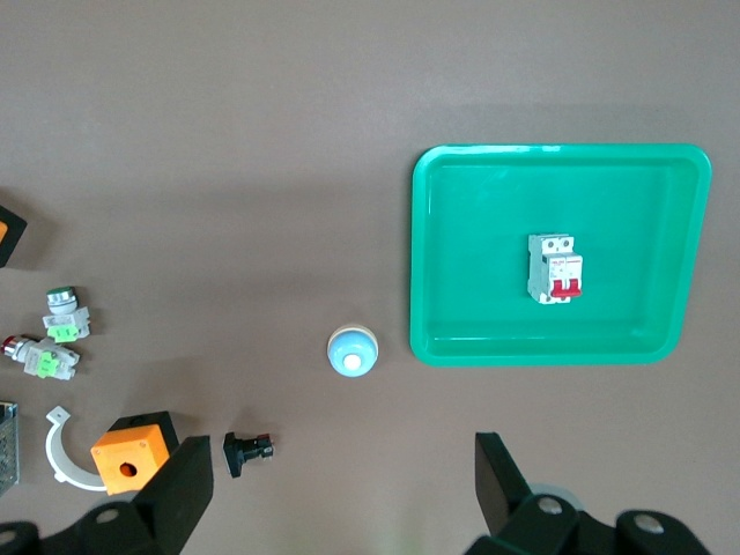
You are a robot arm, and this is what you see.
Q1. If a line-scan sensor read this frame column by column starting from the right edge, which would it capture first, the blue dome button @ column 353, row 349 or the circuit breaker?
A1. The circuit breaker.

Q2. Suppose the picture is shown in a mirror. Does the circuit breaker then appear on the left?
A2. Yes.

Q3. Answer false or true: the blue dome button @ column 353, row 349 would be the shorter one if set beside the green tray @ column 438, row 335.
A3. True.

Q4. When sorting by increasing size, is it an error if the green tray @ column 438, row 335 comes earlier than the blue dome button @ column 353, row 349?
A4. Yes.

